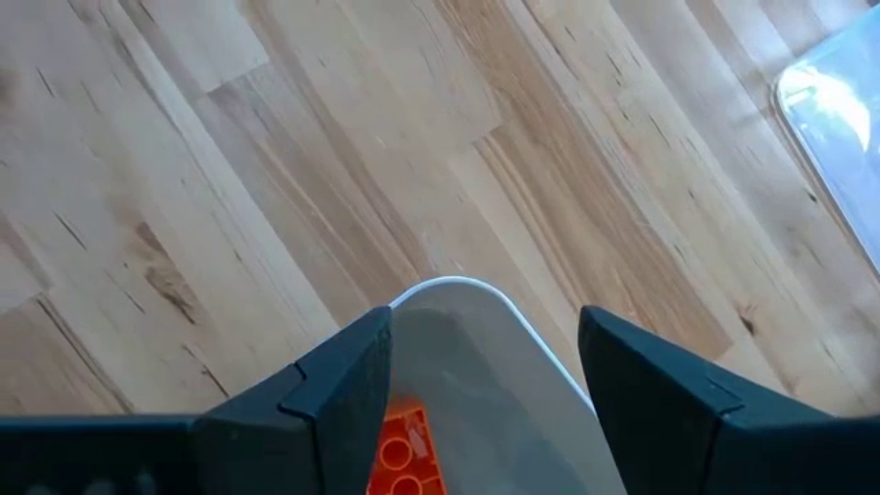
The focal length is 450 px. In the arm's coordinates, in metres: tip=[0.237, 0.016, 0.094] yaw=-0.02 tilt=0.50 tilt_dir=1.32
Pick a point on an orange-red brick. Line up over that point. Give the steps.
Orange-red brick: pixel (399, 447)
Spot straight below the gripper: (442, 316)
Gap right in the image ~ -0.020 m
Gap up in the image ~ -0.056 m
Image right, in the arm's axes = (cos(yaw), sin(yaw)) = (cos(-0.02), sin(-0.02)) = (1.000, -0.020)
Image up, in the arm's axes = (-sin(yaw), cos(yaw)) = (0.020, 1.000)
Move = gap right * image right + gap up * image up = -0.020 * (1.000, -0.020) + (-0.056) * (0.020, 1.000) = (-0.021, -0.056) m
Goal = tip + move = (0.237, 0.016) + (-0.021, -0.056) = (0.216, -0.040) m
Distance to move = sqrt((-0.021)**2 + (-0.056)**2) = 0.060 m
Lined up to begin with (within 0.02 m)? 0.060 >= 0.02, so no
